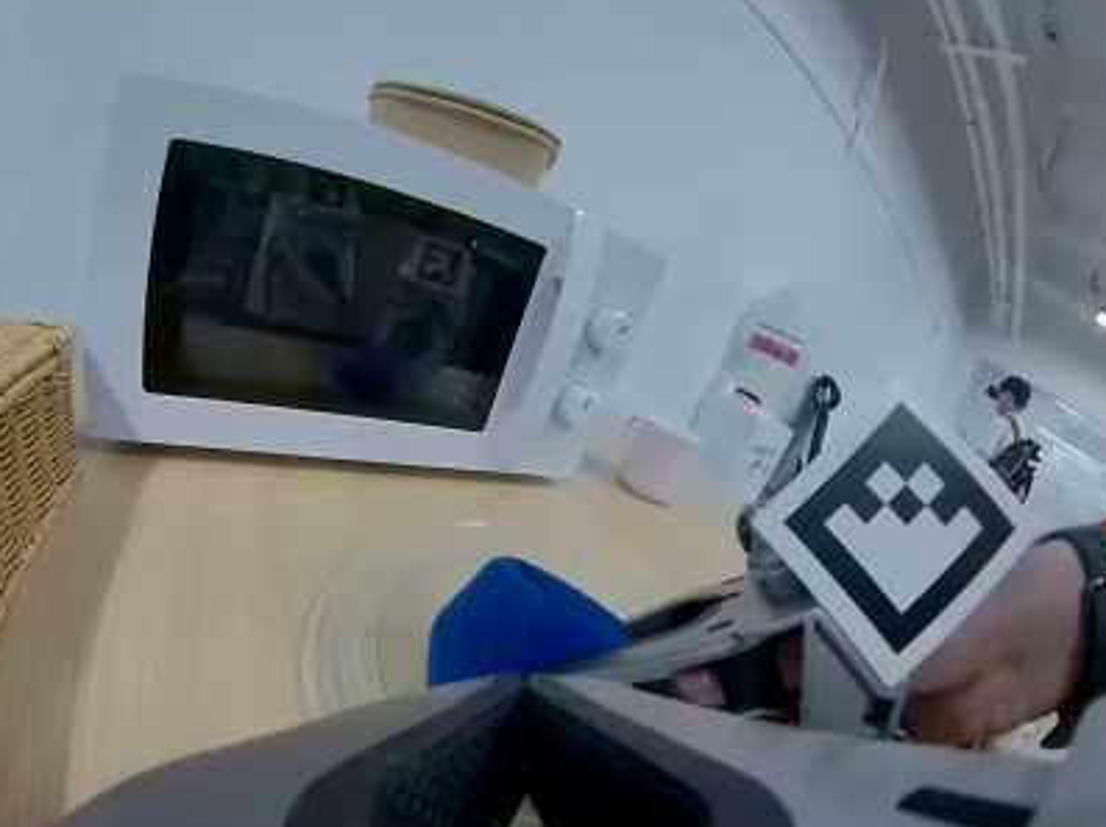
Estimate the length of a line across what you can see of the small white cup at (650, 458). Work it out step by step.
True size: about 9.9 cm
Edges: (623, 450), (697, 474)
Apparent size = sqrt((697 - 623)^2 + (474 - 450)^2) = 78 px
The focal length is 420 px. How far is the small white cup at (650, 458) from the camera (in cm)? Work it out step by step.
Distance = focal length * true size / apparent size = 420 * 9.9 / 78 = 53.3 cm
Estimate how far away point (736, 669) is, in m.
0.124
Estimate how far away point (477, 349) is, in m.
0.337
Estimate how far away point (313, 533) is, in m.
0.265
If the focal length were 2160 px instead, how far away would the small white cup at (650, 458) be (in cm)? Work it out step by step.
Distance = focal length * true size / apparent size = 2160 * 9.9 / 78 = 274.2 cm
